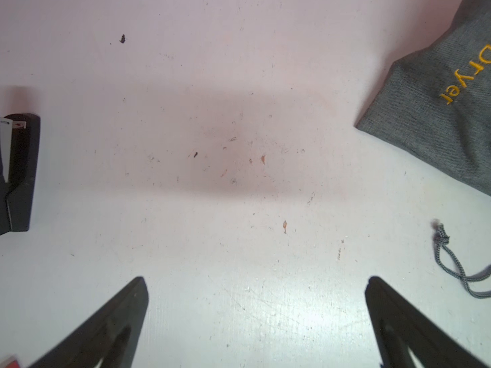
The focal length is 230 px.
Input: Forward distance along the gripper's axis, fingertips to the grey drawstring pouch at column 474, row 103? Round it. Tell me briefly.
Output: Roughly 5 in ahead of the tips.
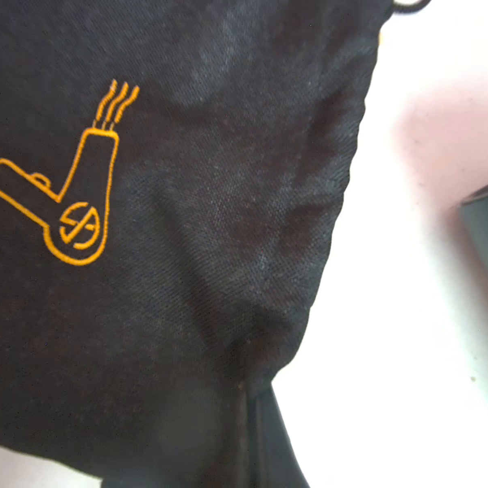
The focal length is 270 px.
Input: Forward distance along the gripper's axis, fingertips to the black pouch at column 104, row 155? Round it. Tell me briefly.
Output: Roughly 2 in ahead of the tips.
